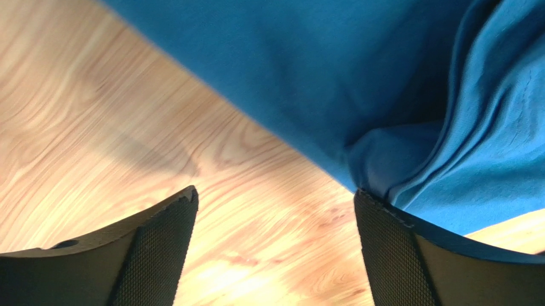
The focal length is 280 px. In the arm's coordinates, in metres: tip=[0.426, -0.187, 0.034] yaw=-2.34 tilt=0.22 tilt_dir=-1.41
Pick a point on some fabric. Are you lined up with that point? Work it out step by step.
Fabric: pixel (392, 84)
Spot straight below the gripper: (271, 167)
Offset right in the picture ≈ 0.059 m
Offset up in the picture ≈ 0.051 m
Picture right, in the arm's axes = (cos(yaw), sin(yaw)) = (cos(-2.34), sin(-2.34)) = (-0.696, -0.718)
Picture up, in the arm's axes = (-sin(yaw), cos(yaw)) = (0.718, -0.696)
Move = offset right × picture right + offset up × picture up = 0.059 × (-0.696, -0.718) + 0.051 × (0.718, -0.696) = (-0.004, -0.078) m
Goal = tip + move = (0.426, -0.187) + (-0.004, -0.078) = (0.422, -0.265) m
Distance to move = √((-0.004)² + (-0.078)²) = 0.078 m
Lined up (within 0.02 m)? 0.078 ≥ 0.02, so no
